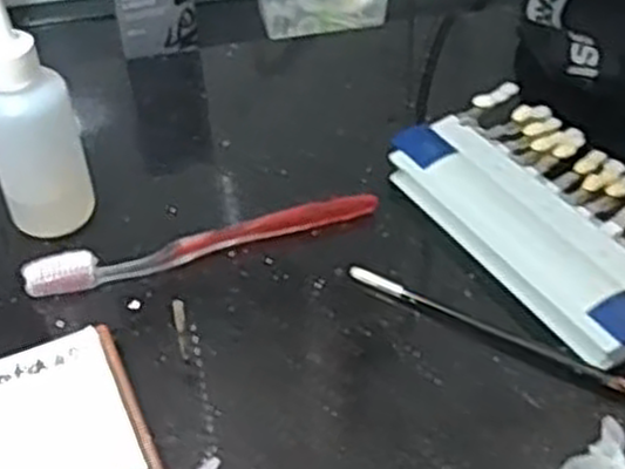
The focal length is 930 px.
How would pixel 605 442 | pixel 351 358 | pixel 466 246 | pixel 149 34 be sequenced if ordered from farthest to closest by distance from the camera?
pixel 149 34
pixel 466 246
pixel 351 358
pixel 605 442

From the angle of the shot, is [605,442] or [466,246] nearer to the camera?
[605,442]

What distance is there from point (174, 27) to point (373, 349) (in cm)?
31.1

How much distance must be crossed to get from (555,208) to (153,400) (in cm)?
22.3

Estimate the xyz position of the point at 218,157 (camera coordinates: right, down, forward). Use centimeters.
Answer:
(-7.5, -6.1, 72.7)

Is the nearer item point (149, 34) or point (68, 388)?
point (68, 388)

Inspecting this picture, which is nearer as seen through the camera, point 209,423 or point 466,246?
point 209,423

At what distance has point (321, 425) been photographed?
1.346ft

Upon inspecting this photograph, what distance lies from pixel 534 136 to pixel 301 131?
0.814 ft

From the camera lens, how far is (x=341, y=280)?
472mm

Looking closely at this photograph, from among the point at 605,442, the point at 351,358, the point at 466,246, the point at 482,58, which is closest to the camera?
the point at 605,442

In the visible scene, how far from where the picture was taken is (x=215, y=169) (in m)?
0.730

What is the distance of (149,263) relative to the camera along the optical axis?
48.0 cm

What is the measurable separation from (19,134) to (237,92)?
0.829ft

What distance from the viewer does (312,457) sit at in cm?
39.8

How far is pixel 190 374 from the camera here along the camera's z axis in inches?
16.89

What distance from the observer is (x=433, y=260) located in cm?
48.1

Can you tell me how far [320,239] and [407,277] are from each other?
0.052 meters

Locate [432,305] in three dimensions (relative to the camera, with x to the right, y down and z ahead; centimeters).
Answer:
(5.8, 3.5, 46.1)

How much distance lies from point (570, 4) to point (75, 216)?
340mm

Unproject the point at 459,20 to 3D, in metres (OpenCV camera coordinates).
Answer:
(0.124, -0.183, 0.802)

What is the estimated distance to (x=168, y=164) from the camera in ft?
2.349

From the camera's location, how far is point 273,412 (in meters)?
0.416
